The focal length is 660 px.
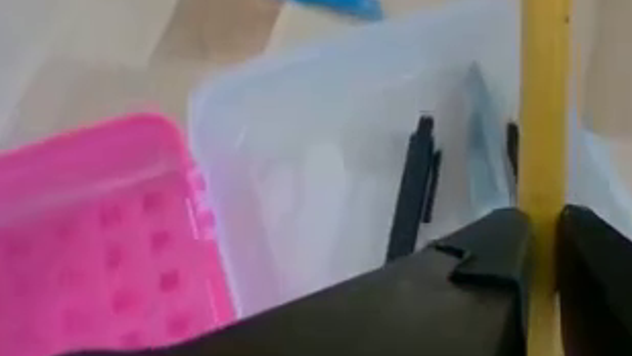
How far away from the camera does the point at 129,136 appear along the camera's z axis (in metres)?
0.256

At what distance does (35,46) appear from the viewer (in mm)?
318

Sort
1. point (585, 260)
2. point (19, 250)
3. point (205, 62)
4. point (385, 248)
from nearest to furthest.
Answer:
1. point (585, 260)
2. point (385, 248)
3. point (19, 250)
4. point (205, 62)

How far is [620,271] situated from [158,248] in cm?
21.0

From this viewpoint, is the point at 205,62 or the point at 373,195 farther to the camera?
the point at 205,62

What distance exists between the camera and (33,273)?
26.6 cm

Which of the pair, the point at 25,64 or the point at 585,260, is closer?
the point at 585,260

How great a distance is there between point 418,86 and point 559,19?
179mm

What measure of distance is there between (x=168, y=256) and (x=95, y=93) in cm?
8.7

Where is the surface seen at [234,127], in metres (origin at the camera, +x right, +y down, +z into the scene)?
(-0.030, -0.020, 0.265)

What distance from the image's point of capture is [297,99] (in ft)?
0.873

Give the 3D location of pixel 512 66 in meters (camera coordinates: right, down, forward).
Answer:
(0.080, -0.045, 0.259)

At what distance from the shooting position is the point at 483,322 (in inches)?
2.30

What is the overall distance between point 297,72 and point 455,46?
6.4cm

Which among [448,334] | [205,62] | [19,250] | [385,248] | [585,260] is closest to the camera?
[448,334]

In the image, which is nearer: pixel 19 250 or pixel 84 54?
pixel 19 250

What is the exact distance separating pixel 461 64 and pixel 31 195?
169 mm

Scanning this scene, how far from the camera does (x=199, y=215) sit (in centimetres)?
22.9

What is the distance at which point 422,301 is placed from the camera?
0.063 meters

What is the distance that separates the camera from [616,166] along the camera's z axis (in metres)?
0.247

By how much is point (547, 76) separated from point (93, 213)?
0.216 m

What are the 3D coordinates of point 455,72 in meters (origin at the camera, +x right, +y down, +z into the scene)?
(0.057, -0.043, 0.265)

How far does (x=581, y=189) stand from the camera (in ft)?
0.747
